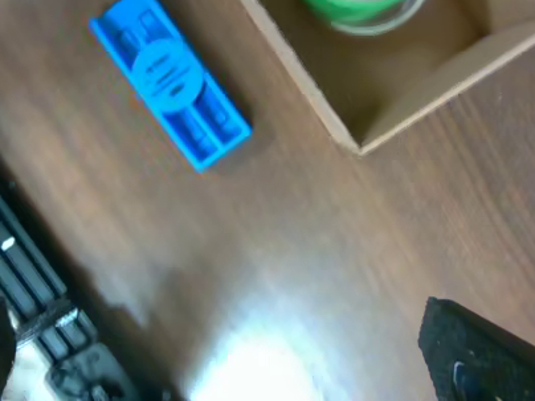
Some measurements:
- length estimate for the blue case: 14.2 centimetres
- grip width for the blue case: 5.1 centimetres
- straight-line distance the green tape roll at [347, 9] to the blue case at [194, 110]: 12.9 centimetres
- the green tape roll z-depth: 29.2 centimetres
